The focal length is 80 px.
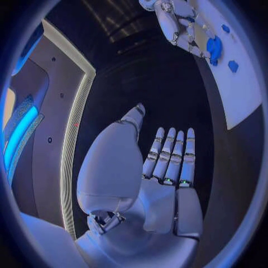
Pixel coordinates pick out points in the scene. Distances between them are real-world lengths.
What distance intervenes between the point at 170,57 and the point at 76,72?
152.0cm

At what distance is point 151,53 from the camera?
0.796 metres

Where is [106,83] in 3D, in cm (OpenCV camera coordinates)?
(-44.2, -62.0, 102.6)

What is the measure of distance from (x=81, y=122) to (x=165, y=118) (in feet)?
4.289

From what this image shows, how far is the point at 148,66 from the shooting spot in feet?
2.497

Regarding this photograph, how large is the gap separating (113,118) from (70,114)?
89.9cm

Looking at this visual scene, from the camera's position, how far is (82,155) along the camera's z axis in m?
0.927

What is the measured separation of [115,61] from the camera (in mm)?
1105

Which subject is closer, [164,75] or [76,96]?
[164,75]

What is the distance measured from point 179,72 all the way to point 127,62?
30.07 inches

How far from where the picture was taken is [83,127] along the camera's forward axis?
1.052 meters

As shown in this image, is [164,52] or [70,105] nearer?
[164,52]

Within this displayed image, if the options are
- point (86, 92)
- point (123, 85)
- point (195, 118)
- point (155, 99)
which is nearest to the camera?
point (195, 118)

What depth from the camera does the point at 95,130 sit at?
90.1cm

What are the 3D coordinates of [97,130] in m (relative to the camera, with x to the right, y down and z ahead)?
(-0.470, -0.034, 0.878)

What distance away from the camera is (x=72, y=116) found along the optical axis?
1.022m

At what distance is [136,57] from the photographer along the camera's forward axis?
0.891 metres
